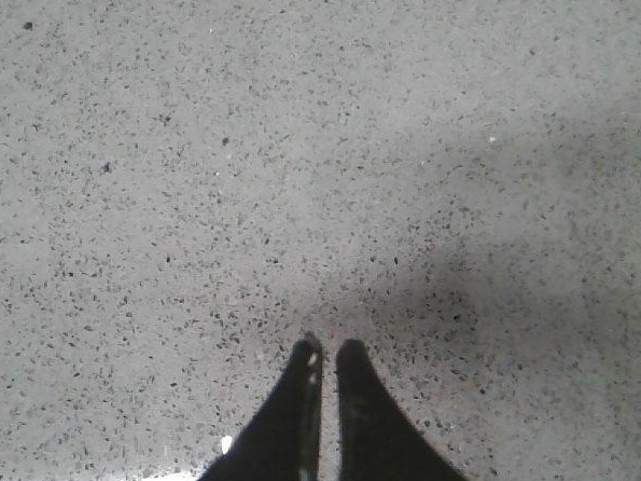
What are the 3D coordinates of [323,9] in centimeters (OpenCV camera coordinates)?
(0.2, -12.8, 29.3)

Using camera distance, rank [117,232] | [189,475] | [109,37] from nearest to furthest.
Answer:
[189,475], [117,232], [109,37]

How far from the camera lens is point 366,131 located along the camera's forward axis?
10.93 inches

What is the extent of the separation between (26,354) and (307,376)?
20.6 cm

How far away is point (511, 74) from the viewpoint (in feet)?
0.94

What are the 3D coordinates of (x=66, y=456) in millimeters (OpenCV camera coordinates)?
(-114, 97, 241)

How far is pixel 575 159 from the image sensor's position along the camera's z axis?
27.6 centimetres

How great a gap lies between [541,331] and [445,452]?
7.4 cm

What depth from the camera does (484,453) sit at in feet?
0.80

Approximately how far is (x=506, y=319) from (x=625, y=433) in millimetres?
73

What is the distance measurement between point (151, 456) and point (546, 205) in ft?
0.74

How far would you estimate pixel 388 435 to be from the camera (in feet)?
0.26

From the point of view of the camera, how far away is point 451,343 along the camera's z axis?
0.836ft

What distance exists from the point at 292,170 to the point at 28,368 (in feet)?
0.51

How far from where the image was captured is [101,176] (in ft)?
0.88

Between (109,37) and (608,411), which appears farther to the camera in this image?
(109,37)

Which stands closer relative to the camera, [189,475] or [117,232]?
[189,475]

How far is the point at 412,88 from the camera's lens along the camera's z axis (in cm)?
28.4

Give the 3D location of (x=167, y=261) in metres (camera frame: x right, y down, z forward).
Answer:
(-0.075, 0.010, 0.261)

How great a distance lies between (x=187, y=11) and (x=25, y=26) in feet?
0.28

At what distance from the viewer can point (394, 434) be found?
79mm

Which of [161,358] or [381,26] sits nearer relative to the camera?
[161,358]

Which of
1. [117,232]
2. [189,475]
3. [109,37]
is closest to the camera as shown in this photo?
[189,475]
